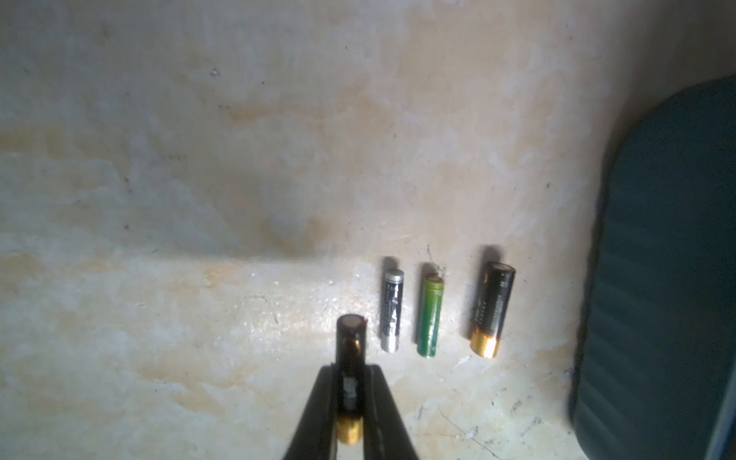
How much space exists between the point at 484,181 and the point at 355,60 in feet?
0.275

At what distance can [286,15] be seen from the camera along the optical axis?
0.107 m

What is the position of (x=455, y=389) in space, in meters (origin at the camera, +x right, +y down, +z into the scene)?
(0.054, 0.094, 0.167)

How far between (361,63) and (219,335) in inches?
5.67

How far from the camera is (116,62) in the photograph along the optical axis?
101 mm

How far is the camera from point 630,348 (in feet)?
0.438

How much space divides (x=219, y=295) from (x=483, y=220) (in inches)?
5.60

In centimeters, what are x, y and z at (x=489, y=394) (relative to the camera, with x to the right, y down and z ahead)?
(7.8, 9.9, 17.2)

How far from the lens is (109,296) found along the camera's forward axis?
0.396ft

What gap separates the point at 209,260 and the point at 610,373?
8.46 inches

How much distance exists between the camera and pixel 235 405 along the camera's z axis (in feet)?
0.477

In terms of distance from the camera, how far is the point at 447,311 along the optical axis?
0.153 metres

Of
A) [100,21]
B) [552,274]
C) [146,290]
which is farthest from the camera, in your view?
[552,274]

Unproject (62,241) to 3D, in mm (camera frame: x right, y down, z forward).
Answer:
(-139, 5, 112)

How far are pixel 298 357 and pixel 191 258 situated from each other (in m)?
0.074

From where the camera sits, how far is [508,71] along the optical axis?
0.416ft

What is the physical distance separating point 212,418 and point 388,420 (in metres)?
0.133

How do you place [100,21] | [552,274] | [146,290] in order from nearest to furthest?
[100,21]
[146,290]
[552,274]

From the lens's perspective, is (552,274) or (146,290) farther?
(552,274)

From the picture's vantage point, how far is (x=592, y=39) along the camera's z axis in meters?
0.130

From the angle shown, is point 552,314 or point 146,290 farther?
point 552,314

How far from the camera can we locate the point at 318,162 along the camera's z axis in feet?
0.402

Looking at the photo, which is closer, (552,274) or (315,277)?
(315,277)
